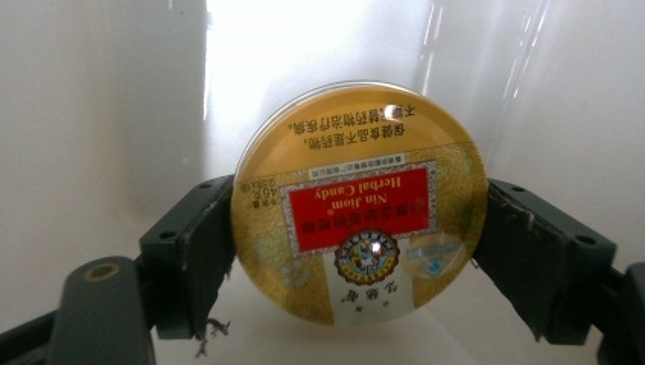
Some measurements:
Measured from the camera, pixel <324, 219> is 8.3 centimetres away.
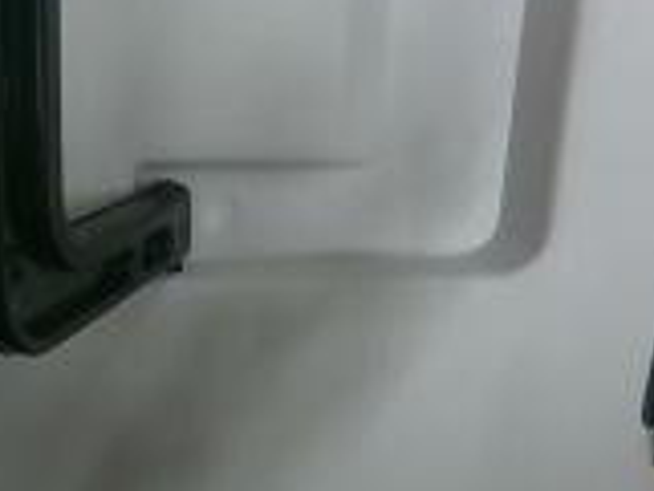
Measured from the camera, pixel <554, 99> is 12.9 centimetres away.
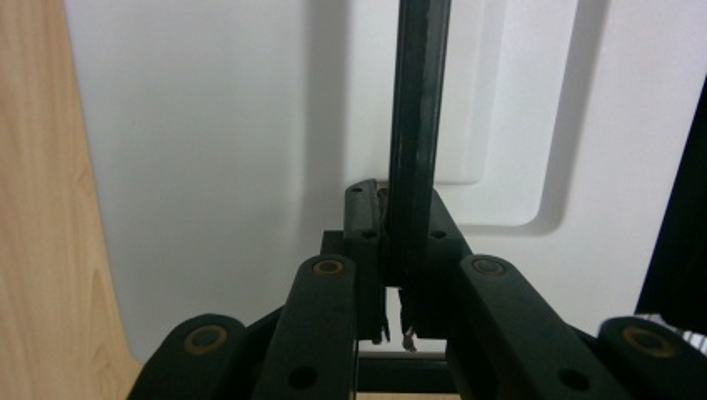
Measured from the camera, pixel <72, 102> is 27.0 centimetres away.
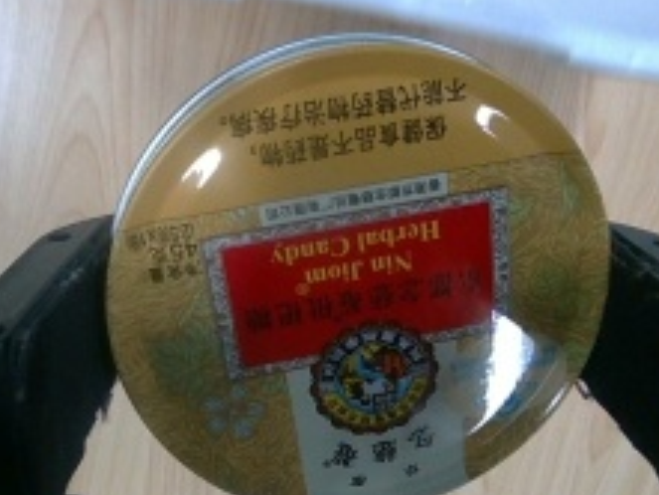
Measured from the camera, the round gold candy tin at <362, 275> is 8.1 centimetres away.
